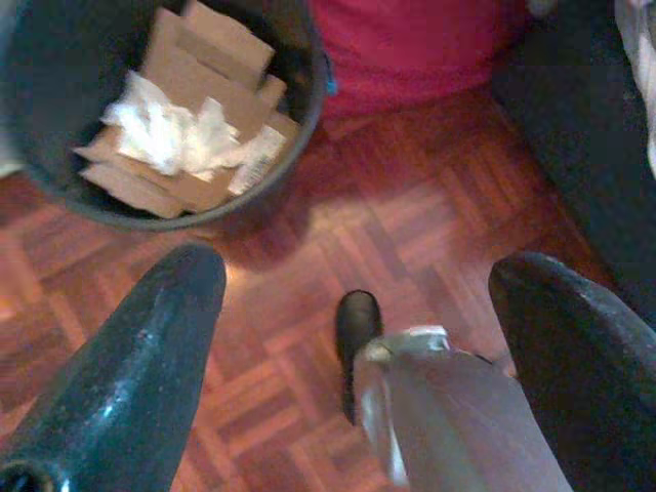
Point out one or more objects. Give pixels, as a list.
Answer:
- black bin (297,60)

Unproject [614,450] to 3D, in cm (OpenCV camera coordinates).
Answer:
(4.4, 3.2, 6.2)

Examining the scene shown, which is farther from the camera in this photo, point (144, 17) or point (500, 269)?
point (144, 17)

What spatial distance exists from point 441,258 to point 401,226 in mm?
81

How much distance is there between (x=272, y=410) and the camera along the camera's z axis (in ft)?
1.972

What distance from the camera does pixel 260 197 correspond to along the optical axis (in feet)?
1.270

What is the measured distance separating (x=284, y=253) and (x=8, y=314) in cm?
41.2

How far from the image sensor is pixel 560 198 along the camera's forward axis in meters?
0.663

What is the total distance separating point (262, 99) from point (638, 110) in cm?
42.1

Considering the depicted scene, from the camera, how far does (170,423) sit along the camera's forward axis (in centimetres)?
6.6

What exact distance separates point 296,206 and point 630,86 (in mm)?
442

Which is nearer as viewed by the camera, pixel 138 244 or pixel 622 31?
pixel 622 31

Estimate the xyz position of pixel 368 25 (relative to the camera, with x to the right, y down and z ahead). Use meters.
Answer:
(0.048, -0.253, 0.471)

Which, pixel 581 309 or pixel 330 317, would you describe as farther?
pixel 330 317

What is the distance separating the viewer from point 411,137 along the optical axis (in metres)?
0.665

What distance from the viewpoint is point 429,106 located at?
26.52 inches

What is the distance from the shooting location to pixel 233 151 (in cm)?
51.4

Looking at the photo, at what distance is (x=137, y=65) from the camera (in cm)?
50.2
